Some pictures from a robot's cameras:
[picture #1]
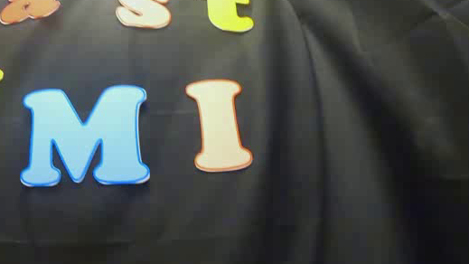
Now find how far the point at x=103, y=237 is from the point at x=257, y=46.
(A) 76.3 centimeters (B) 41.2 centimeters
(A)
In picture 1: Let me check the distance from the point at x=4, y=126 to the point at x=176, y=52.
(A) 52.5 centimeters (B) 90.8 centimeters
(A)
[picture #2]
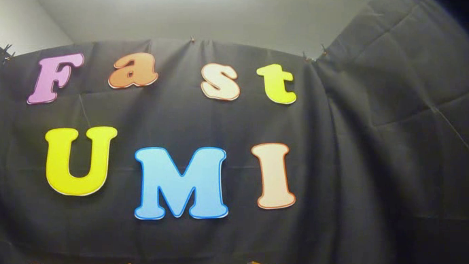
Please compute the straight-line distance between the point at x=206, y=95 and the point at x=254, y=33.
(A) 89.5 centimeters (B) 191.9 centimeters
(A)
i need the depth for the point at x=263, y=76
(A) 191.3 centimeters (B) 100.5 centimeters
(B)
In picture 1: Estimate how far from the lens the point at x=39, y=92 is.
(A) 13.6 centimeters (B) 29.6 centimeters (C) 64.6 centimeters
(C)
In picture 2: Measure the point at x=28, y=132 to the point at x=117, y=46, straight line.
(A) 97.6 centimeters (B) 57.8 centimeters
(B)
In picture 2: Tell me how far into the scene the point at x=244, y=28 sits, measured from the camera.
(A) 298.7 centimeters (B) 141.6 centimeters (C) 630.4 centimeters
(B)
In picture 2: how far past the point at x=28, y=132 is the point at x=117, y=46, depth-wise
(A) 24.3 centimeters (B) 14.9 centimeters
(A)
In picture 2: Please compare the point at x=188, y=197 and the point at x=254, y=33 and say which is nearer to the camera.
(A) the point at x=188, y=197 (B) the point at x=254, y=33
(A)
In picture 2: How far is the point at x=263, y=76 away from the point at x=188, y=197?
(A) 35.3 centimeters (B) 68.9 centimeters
(B)
